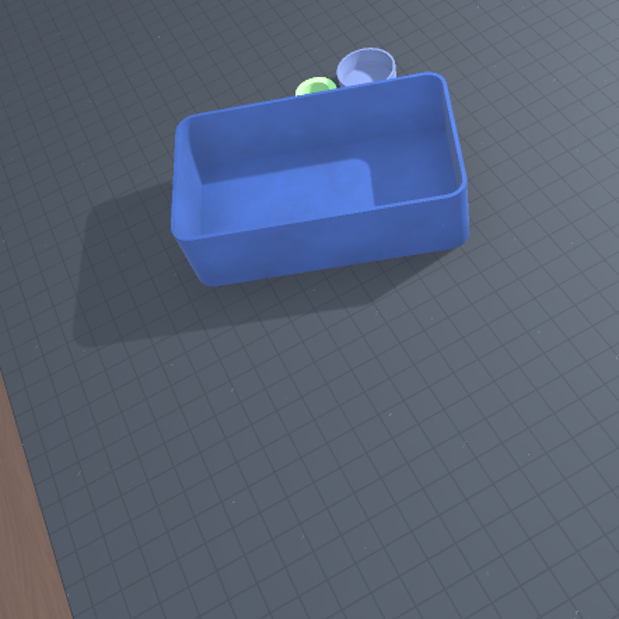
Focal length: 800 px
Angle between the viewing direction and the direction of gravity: 33 deg
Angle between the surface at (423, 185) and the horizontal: 0 deg
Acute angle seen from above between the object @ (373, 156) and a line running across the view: 3 deg
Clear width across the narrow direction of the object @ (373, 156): 15.8 centimeters
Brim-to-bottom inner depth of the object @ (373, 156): 7.7 centimeters
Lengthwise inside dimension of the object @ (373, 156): 27.5 centimeters
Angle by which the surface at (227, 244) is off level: 90 deg
